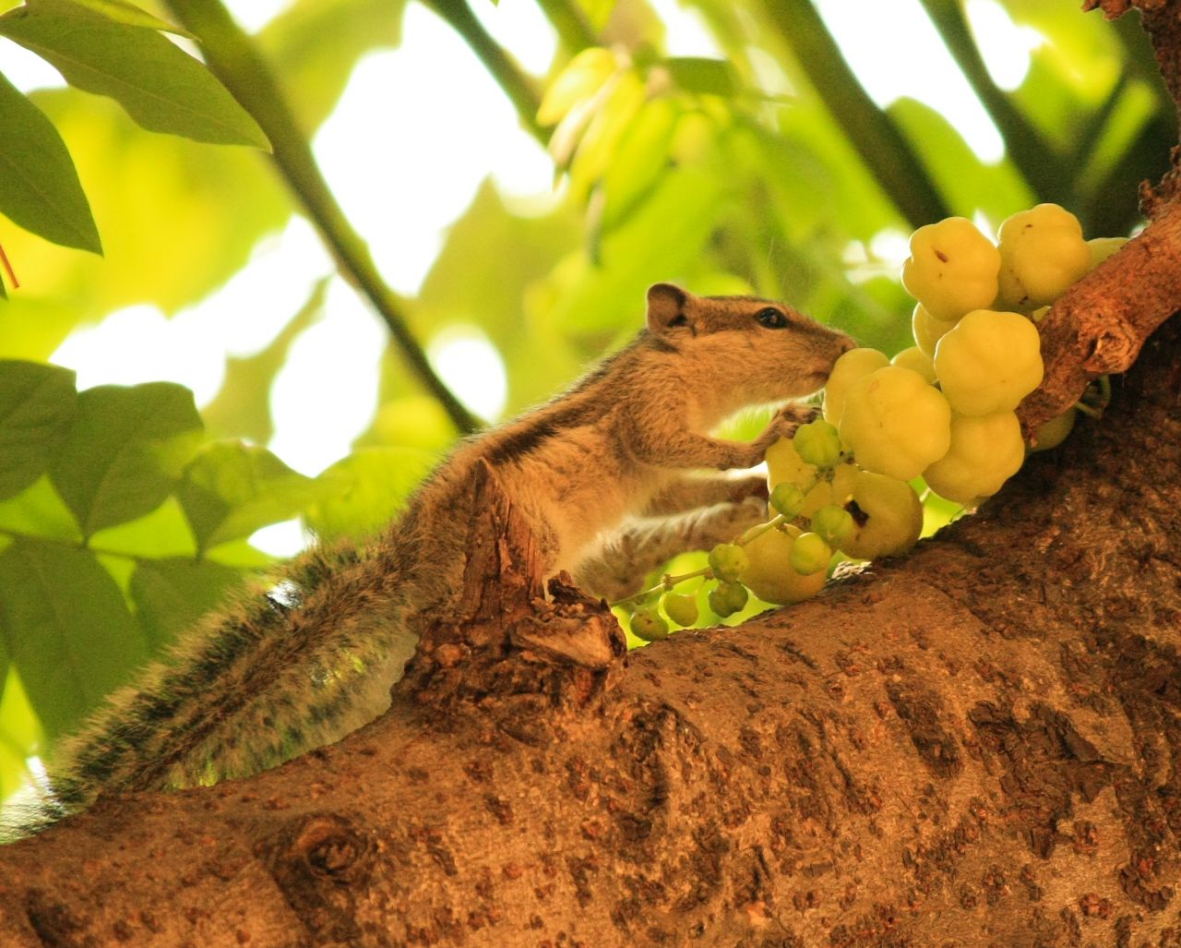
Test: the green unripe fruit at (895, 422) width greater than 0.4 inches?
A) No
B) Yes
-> B
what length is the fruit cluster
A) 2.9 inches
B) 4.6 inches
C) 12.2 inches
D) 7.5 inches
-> B
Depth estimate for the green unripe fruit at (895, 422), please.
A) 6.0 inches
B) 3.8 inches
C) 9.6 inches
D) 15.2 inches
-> D
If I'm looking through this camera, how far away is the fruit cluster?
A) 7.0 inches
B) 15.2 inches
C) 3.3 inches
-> B
